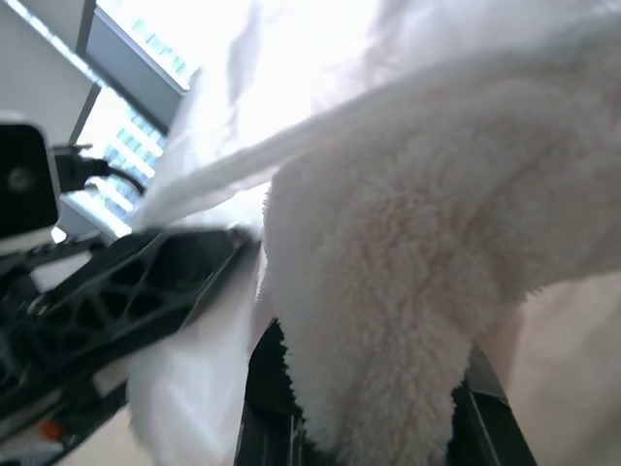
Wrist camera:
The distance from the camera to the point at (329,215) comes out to 6 centimeters.
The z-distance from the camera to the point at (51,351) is 10 centimeters.
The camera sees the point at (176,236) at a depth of 11 centimeters.
